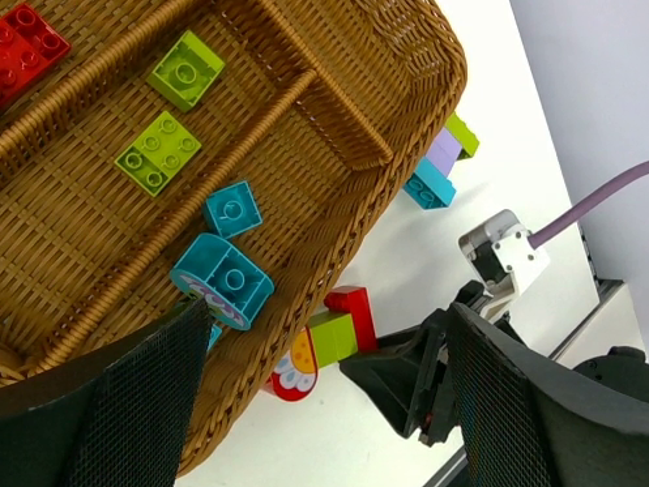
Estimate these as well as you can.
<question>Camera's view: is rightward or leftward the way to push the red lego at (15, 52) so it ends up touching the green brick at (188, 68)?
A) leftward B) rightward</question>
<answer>B</answer>
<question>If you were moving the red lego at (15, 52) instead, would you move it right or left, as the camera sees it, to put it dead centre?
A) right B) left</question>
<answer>A</answer>
